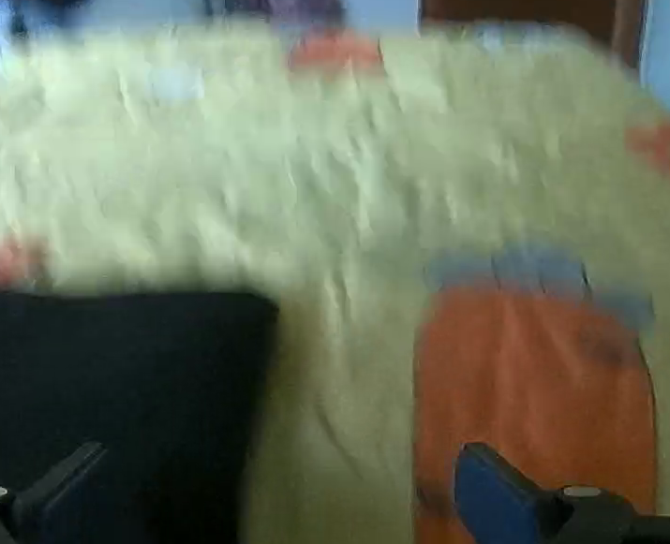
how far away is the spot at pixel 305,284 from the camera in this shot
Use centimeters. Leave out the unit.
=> 30
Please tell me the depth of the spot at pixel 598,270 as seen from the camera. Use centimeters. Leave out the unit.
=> 31
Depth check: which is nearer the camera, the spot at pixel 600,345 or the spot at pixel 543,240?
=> spot at pixel 600,345
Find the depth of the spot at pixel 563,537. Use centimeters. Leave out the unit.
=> 8
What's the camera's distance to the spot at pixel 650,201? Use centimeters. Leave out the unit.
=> 37
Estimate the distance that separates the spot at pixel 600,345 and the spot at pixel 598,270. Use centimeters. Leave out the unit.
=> 6
